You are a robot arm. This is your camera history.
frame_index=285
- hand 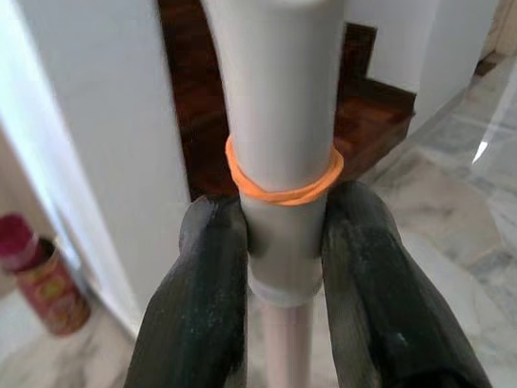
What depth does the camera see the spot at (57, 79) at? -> 414 millimeters
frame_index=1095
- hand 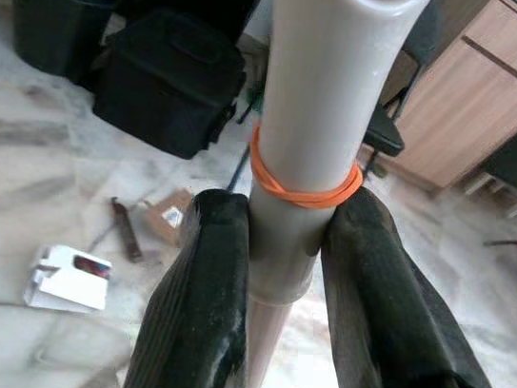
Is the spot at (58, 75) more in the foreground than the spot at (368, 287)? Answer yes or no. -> No
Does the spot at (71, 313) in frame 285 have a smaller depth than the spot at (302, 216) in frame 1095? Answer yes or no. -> No
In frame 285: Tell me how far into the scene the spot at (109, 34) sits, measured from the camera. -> 430 millimeters
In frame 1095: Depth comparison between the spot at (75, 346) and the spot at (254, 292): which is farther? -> The spot at (75, 346)
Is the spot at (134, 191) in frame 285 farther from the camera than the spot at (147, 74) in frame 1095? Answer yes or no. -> No
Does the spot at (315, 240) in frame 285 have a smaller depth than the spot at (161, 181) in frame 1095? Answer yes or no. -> Yes
